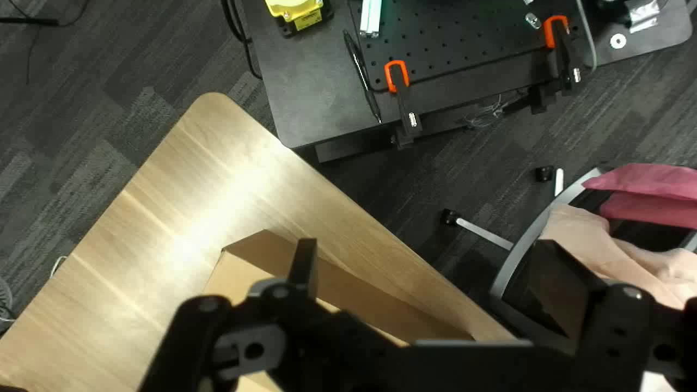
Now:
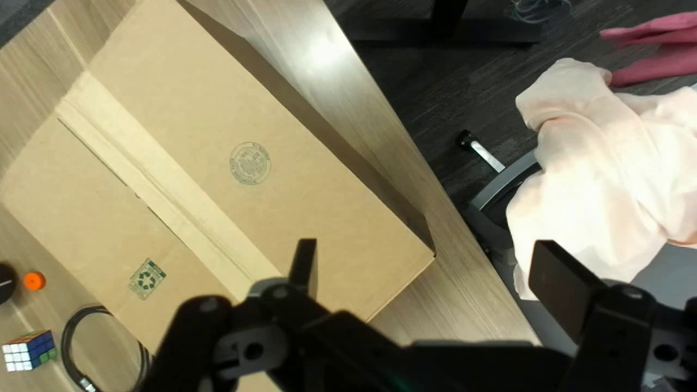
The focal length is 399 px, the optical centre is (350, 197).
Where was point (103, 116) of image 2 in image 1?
hidden
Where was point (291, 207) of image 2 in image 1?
out of view
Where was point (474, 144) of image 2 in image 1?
[458, 220]
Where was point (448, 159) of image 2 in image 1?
[439, 237]
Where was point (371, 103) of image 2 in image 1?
[395, 253]
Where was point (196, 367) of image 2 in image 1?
on the gripper
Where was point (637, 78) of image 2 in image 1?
[626, 217]
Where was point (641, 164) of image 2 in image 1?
hidden
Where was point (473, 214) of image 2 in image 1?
[499, 306]
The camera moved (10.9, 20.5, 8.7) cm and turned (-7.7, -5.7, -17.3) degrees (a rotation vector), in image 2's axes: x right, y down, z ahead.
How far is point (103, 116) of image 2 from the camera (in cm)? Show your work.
Match in image 1: hidden, so can't triangulate
Depth by eye ≈ 48.7 cm
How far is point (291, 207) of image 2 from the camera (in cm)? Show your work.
Match in image 1: out of view, so can't triangulate
Depth by eye ≈ 47.0 cm
